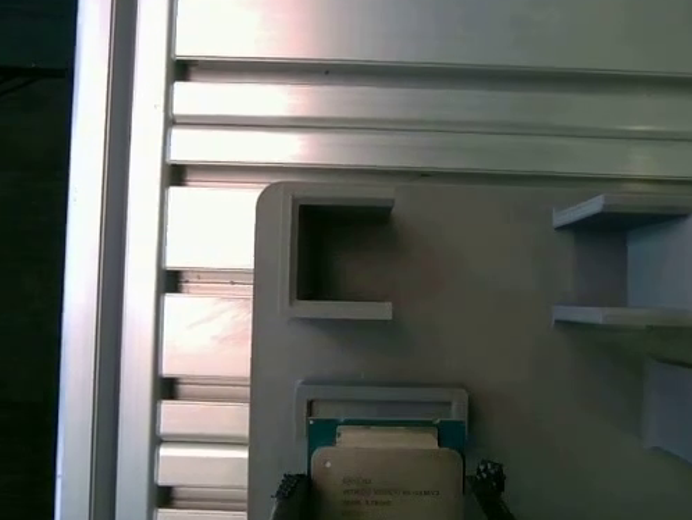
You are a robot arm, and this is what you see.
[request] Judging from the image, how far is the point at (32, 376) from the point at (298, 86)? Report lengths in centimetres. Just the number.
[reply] 105.4
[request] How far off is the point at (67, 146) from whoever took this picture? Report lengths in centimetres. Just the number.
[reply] 107.5
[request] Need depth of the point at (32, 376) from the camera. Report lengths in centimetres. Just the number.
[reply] 104.3
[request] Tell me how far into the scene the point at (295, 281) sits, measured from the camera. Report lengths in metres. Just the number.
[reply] 0.160
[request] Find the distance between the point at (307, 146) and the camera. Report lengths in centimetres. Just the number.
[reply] 20.9
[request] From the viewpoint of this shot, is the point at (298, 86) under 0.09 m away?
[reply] No.
